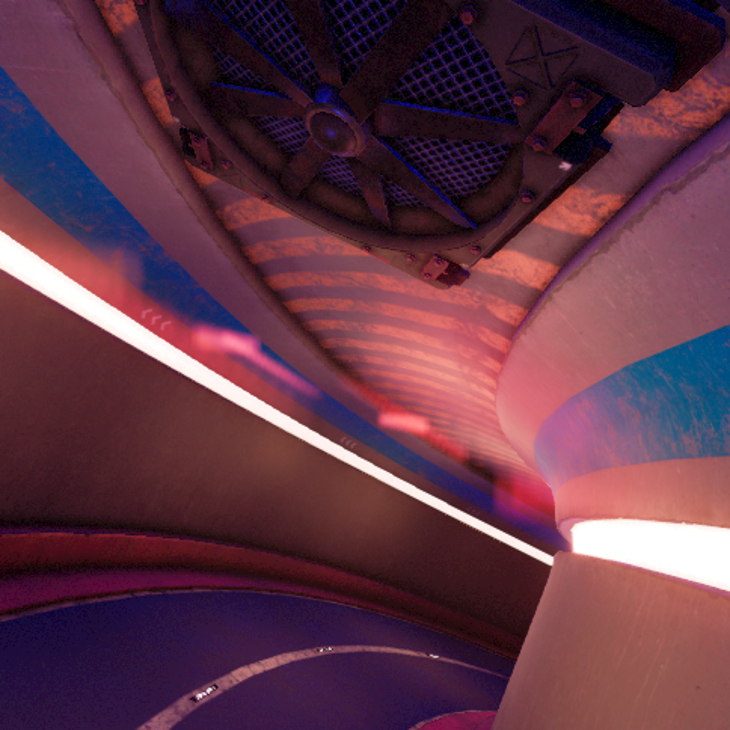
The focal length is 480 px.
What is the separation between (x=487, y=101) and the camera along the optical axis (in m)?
5.89

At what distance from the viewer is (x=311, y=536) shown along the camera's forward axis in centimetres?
2916

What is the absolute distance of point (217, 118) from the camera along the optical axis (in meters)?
7.91

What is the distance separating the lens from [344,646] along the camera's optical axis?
71.2 feet

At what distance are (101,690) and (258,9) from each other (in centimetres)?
1376

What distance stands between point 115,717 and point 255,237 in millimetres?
12087

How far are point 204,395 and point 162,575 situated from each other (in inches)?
297

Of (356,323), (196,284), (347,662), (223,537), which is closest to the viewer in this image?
(196,284)

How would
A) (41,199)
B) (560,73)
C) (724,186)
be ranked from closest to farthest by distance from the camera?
(560,73) < (724,186) < (41,199)

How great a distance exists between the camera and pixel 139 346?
646 inches

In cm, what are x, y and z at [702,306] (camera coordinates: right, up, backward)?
(388, 65, -599)

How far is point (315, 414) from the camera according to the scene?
26.3 m

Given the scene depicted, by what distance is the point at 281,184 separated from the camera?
8.87 meters

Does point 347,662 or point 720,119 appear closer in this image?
point 720,119

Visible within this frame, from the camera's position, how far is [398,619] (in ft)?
105

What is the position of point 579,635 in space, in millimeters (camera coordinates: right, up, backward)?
(3965, -5066, -9110)

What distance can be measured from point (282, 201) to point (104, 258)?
21.5 feet

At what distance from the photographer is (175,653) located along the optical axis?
13.8 m

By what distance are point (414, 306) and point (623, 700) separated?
9606 mm

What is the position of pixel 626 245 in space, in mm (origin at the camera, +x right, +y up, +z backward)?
(3152, 1441, -6239)

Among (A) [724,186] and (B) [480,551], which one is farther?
(B) [480,551]

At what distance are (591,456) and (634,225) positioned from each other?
582 centimetres

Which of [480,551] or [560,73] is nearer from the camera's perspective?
[560,73]
